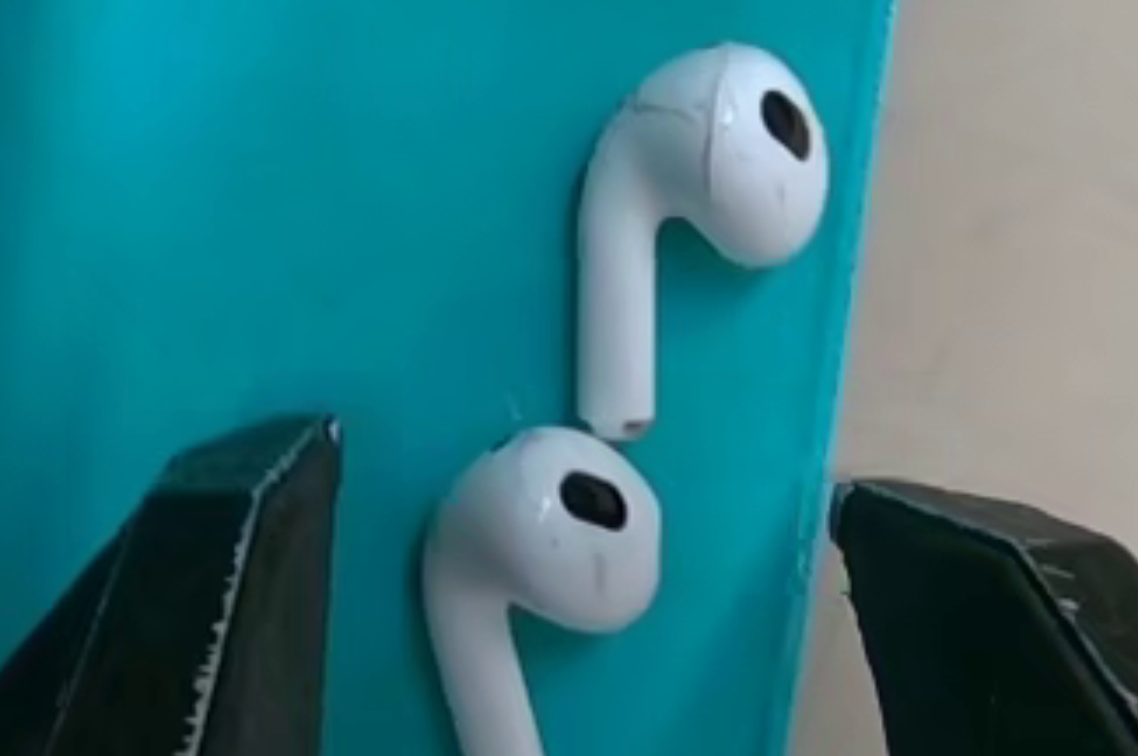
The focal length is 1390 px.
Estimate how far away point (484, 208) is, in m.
0.104
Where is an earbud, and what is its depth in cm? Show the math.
Position in the image: (551, 530)
Edge pixels: (454, 724), (603, 446)
Size in the image = sqrt((603 - 454)^2 + (724 - 446)^2) = 315 px
Physical size ≈ 2.4 cm
Distance = focal length * physical size / size in the image = 1390 * 2.4 / 315 = 10.6 cm
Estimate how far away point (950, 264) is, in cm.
11.5
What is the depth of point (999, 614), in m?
0.078
